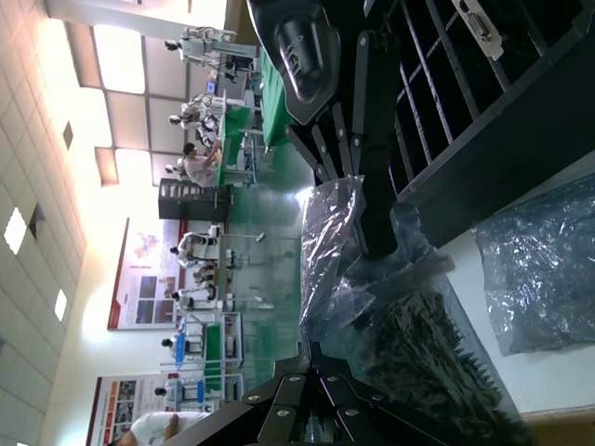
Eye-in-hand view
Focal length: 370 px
How do the spot at pixel [524, 85] and the spot at pixel [114, 421] compare, which is closer to the camera? Answer in a sentence.
Answer:
The spot at pixel [524, 85] is closer.
does the spot at pixel [401, 285] exceed 300 mm in distance from the camera
(Y/N)
Answer:
N.
How far does the spot at pixel [71, 367] lie from the point of view of this shot? Answer in a sentence.
Answer:
The camera is 6428 mm from the spot at pixel [71, 367].
How far off is the spot at pixel [548, 225] from whoever took this picture? Answer in a sentence.
Answer:
I'd say 388 mm.
Please tell me the depth of the spot at pixel [89, 295] as seen from the camera. Answer in a sentence.
Answer:
The spot at pixel [89, 295] sits about 7125 mm away.
Distance, the spot at pixel [114, 421] to the spot at pixel [548, 225]? Tell me briefly.
Answer:
7490 mm
